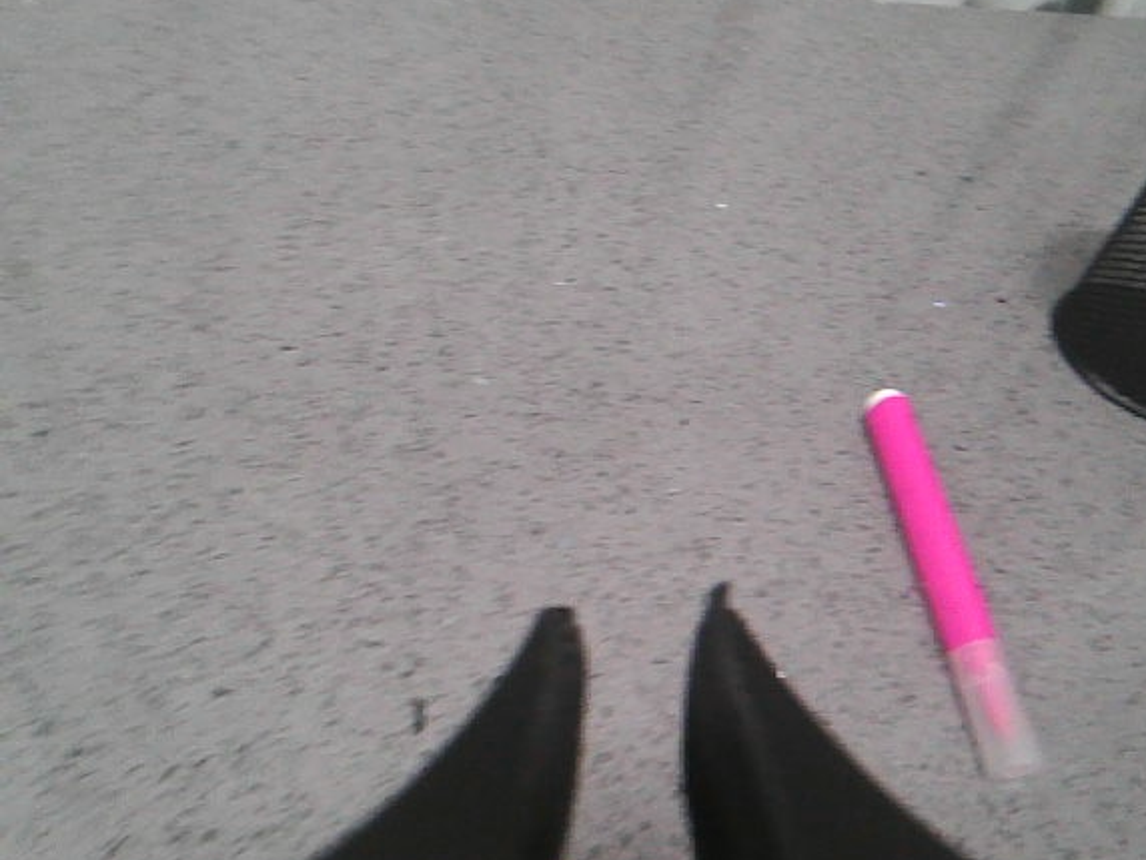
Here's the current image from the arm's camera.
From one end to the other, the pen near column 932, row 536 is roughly 0.129 meters.
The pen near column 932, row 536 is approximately 0.015 meters in width.
